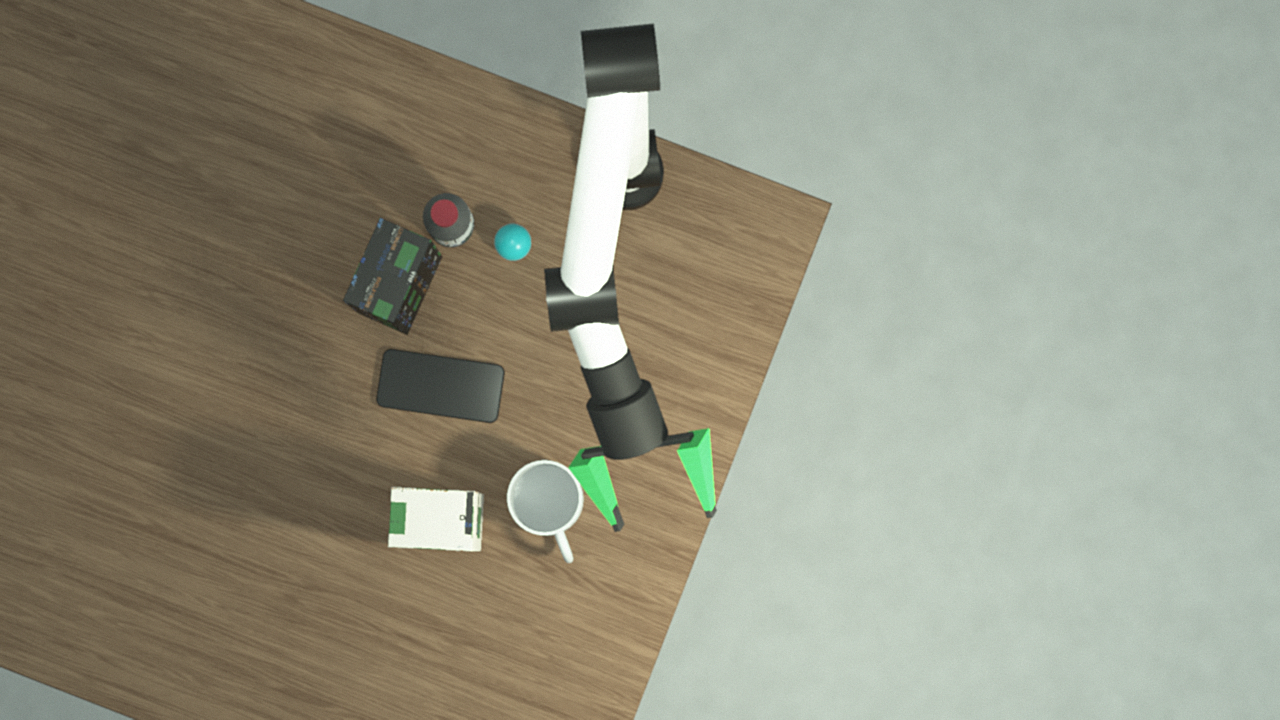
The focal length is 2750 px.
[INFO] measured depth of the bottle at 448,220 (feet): 10.1
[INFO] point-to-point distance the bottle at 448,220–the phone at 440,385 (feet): 0.7
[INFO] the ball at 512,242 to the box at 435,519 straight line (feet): 1.2
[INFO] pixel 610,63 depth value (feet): 8.5
